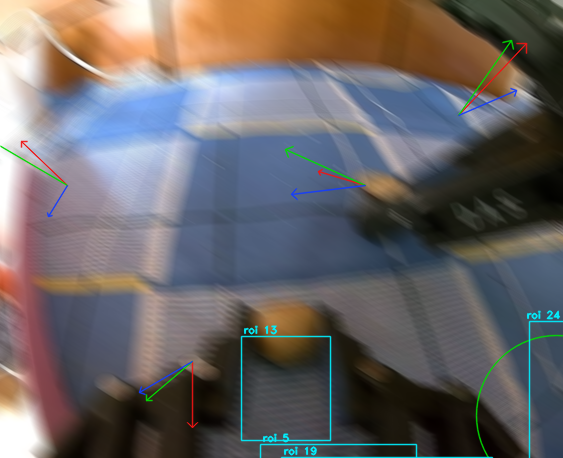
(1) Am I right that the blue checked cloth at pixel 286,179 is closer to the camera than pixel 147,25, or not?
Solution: Yes
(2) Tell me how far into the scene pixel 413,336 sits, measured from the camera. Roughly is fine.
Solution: About 12 cm from the camera.
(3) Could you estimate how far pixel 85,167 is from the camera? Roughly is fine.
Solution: Pixel 85,167 sits about 20 cm away.
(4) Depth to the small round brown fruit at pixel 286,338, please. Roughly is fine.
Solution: Around 10 cm.
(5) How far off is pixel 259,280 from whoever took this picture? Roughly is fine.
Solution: I'd estimate 14 cm.
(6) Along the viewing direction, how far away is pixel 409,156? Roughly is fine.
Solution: Roughly 23 cm from the viewpoint.
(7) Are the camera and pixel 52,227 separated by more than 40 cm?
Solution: No
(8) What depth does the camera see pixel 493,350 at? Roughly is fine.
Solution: 11 cm from the camera.
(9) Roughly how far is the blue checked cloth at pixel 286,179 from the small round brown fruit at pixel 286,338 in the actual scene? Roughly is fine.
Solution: It's about 12 cm.
